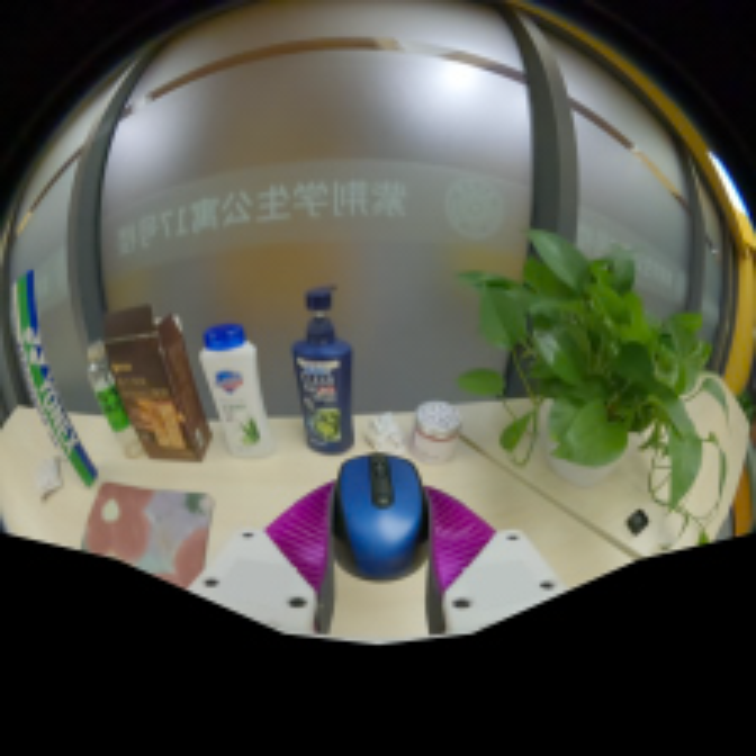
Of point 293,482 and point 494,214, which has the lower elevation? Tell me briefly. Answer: The one that's lower is point 293,482.
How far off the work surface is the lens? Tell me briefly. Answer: The camera is 32.7 cm above the work surface.
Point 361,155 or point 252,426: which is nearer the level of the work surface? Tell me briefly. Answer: The one that's lower is point 252,426.
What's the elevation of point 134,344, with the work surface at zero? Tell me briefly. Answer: Point 134,344 is 21.1 cm above the work surface.
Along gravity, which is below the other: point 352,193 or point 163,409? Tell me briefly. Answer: Of point 352,193 and point 163,409, point 163,409 is lower.
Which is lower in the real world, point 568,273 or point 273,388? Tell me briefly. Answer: Of point 568,273 and point 273,388, point 273,388 is lower.
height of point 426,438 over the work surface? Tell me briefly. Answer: Point 426,438 is 4.9 cm above the work surface.
